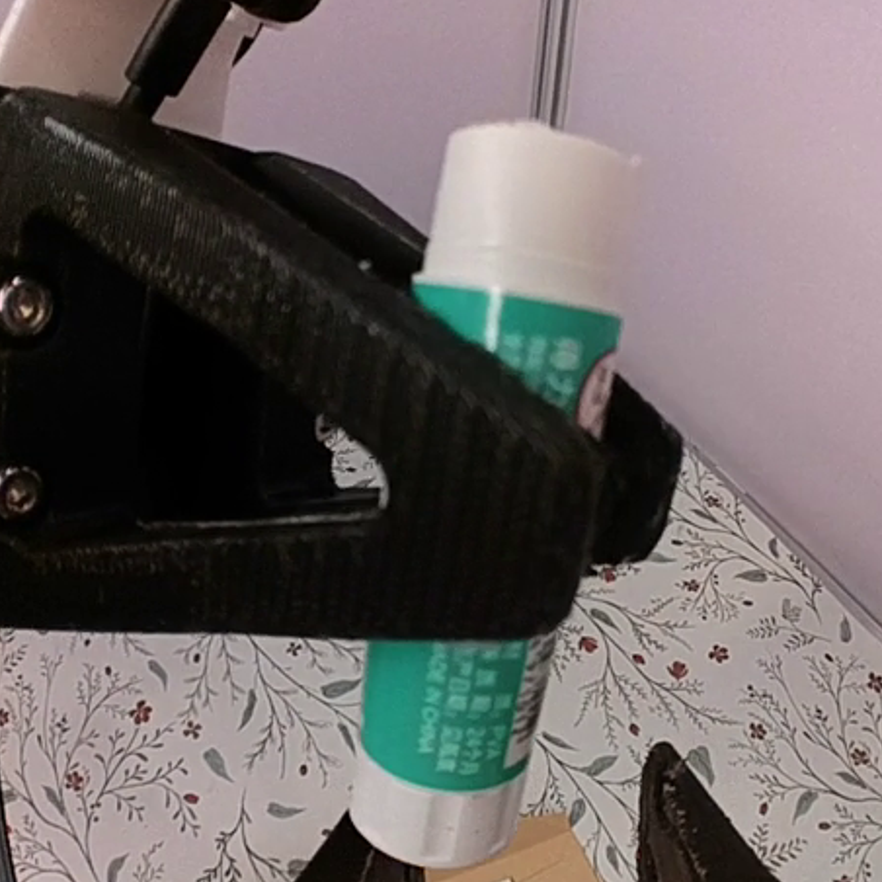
How deep is the floral cloth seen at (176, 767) relative to the fingertips, in the gripper's pointing direction?
approximately 7.4 inches
In this camera frame, is the floral cloth above or below where the gripper is pointing, i.e. should it move up or down?
down
Relative to where the hand is now, is the floral cloth left or right?
left
how far is the glue stick off the gripper line vertically in the hand cam
up 3.2 inches
